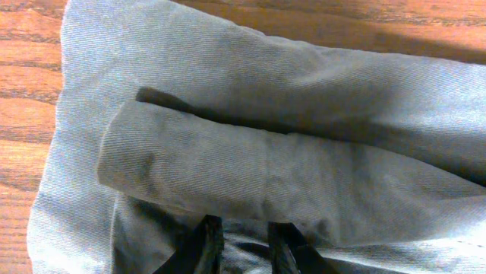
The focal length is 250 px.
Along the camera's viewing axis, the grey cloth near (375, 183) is 0.09 meters out.
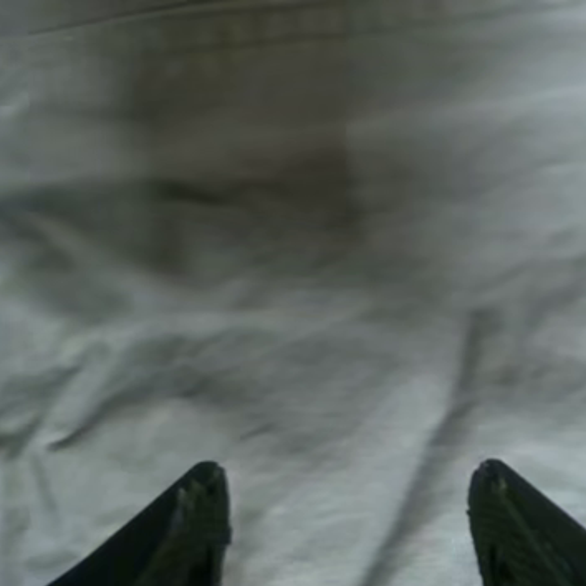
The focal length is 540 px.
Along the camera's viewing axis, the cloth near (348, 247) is 0.15 meters out.
